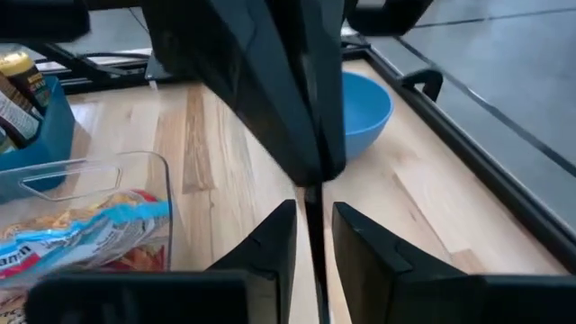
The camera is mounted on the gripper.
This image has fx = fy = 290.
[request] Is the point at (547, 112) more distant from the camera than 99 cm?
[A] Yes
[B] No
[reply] A
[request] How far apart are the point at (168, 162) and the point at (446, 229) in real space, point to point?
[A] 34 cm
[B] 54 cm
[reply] A
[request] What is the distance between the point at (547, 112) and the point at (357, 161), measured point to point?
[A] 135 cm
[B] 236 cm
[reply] B
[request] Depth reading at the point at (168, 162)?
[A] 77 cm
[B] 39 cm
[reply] B
